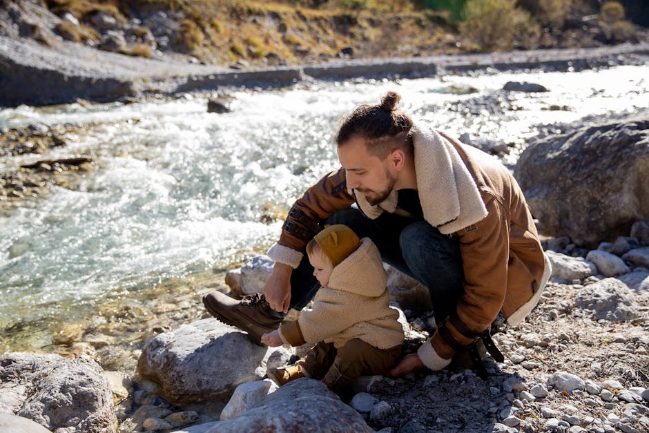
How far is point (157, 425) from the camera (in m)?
2.623
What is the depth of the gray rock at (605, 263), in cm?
353.1
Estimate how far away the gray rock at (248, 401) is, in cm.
241.0
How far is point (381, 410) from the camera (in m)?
2.258
